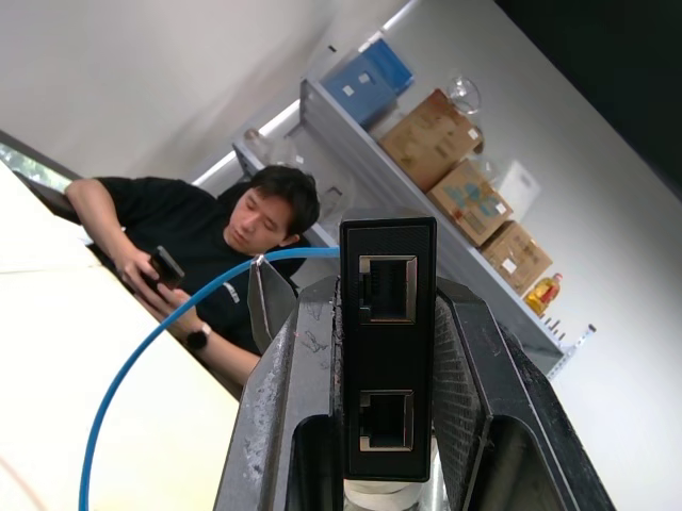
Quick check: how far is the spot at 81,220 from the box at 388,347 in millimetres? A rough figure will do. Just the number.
1022
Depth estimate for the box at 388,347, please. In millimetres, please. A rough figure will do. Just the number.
88
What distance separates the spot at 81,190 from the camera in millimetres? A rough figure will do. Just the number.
931
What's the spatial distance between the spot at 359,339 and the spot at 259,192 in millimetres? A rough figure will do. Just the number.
1008
